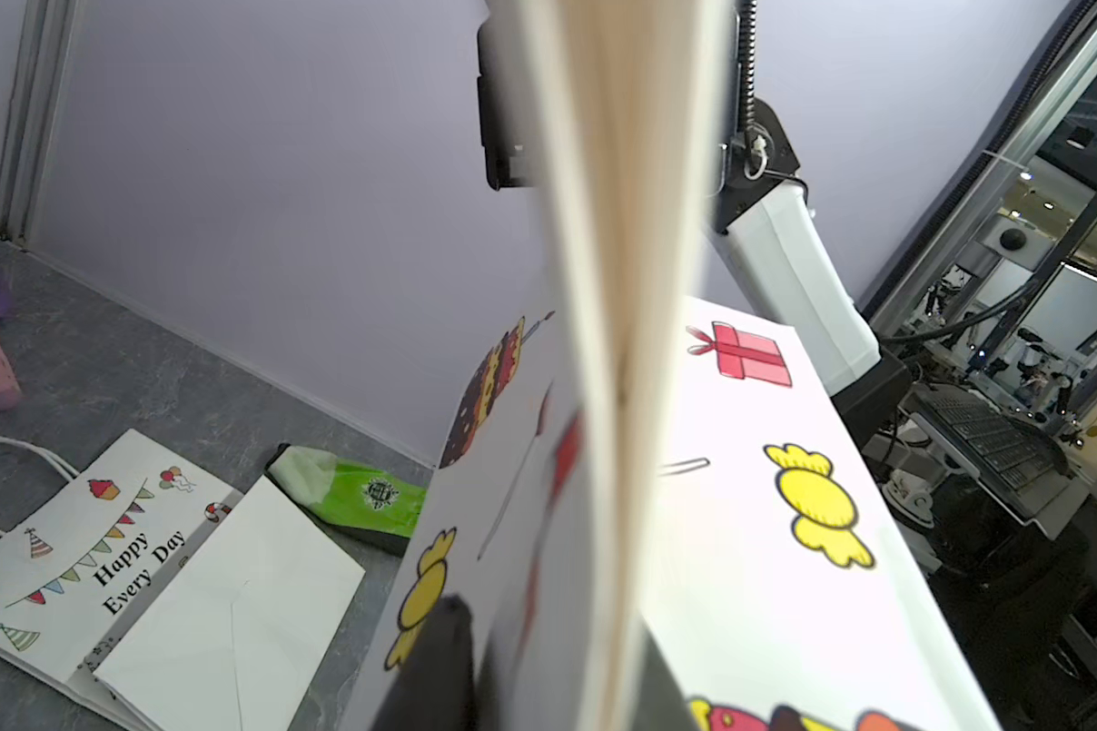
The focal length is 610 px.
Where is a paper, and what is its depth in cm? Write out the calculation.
Location: (212, 667)
Edges: (178, 576), (309, 683)
Apparent span = √((309 - 178)² + (683 - 576)²) = 169 px
Actual span ≈ 13.8 cm
Depth = focal length × actual span / apparent span = 610 × 13.8 / 169 = 49.8 cm
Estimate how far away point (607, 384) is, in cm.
7.3
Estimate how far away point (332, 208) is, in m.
0.75
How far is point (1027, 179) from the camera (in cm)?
65.1
